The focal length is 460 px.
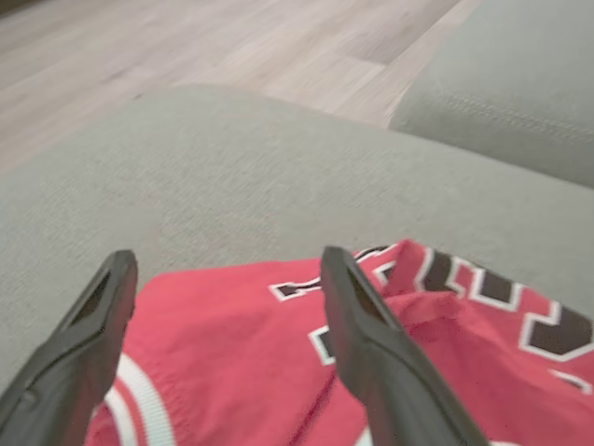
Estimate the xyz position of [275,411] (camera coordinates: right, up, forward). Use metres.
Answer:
(-0.008, -0.065, 0.168)

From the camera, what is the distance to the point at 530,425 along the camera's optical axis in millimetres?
188

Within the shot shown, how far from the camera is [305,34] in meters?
1.415

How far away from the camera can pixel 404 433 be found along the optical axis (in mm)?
75

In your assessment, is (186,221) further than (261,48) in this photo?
No

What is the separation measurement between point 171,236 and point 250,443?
0.187m

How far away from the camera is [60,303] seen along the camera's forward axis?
11.11 inches

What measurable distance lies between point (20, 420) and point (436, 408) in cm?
6.2

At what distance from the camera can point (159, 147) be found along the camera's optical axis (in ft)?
1.351

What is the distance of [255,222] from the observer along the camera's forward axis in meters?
0.328

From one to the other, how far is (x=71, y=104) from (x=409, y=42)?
970 millimetres

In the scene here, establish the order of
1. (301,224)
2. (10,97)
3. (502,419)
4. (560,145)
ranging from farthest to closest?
(10,97), (560,145), (301,224), (502,419)

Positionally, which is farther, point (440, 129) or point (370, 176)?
point (440, 129)

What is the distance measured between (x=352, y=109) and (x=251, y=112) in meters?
0.701

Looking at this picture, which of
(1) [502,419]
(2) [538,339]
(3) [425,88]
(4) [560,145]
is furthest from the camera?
(3) [425,88]

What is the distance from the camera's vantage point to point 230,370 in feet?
0.572

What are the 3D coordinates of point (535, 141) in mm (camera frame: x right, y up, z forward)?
(225, 79, 480)

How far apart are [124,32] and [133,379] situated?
5.402 ft

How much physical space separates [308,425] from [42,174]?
344mm

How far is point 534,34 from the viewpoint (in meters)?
0.565

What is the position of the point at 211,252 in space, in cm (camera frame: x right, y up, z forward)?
(-5.6, -2.0, 30.7)

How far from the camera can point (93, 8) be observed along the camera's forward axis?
1714 mm

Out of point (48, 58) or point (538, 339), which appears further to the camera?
point (48, 58)
